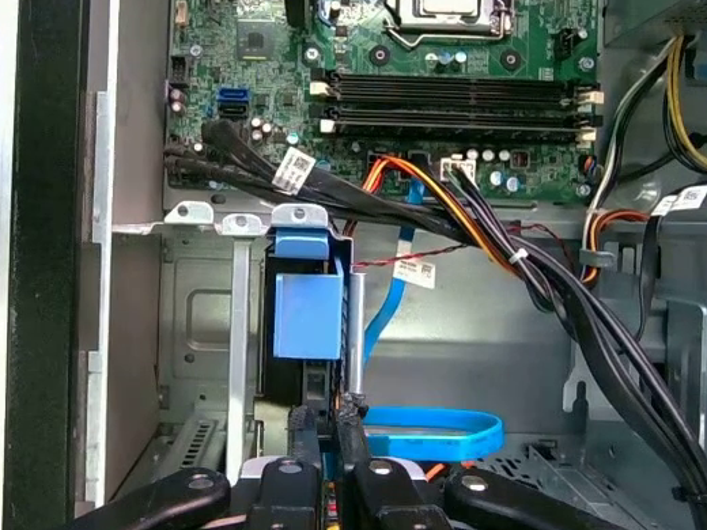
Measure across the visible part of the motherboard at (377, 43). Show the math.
Physical size: about 24.3 cm
Edge pixels: (172, 42), (597, 45)
Size in pixels = sqrt((597 - 172)^2 + (45 - 42)^2) = 425 px
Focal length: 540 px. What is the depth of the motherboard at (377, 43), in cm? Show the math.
Distance from the camera = focal length * physical size / size in pixels = 540 * 24.3 / 425 = 30.9 cm
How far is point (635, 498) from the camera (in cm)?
26.3
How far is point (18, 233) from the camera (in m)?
0.150
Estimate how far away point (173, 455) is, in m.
0.265
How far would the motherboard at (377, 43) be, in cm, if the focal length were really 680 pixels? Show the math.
Distance from the camera = focal length * physical size / size in pixels = 680 * 24.3 / 425 = 38.9 cm
